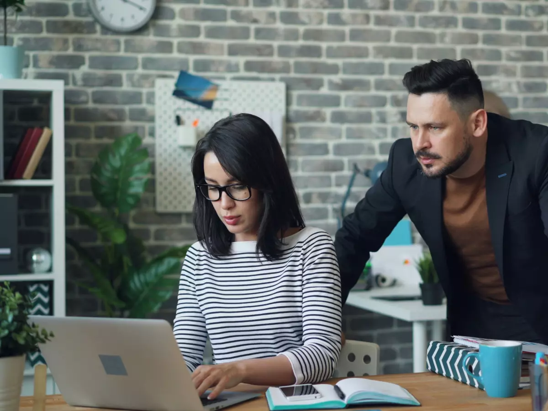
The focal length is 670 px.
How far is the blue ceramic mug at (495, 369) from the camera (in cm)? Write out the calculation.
Opposite edges: (462, 367), (521, 367)
Actual span ≈ 10.8 cm
Span in pixels = 521 - 462 = 59 px
Depth = focal length · actual span / span in pixels = 670 · 10.8 / 59 = 122.6 cm
